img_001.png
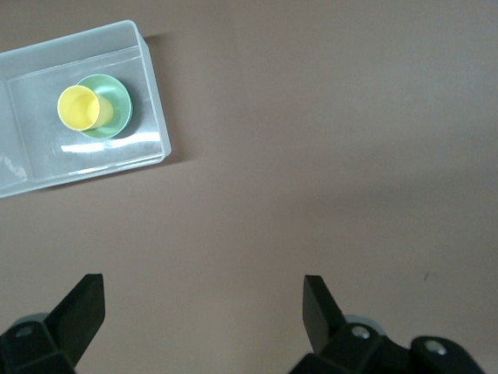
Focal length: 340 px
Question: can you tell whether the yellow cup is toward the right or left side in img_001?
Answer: left

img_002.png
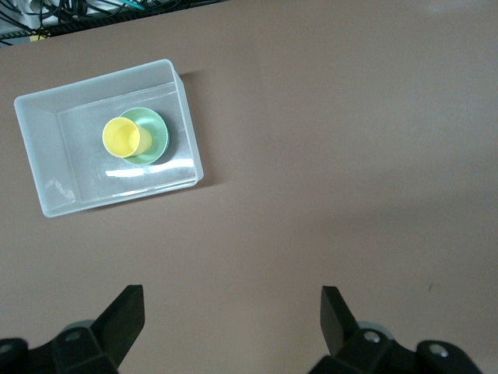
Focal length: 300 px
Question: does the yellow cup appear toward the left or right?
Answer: left

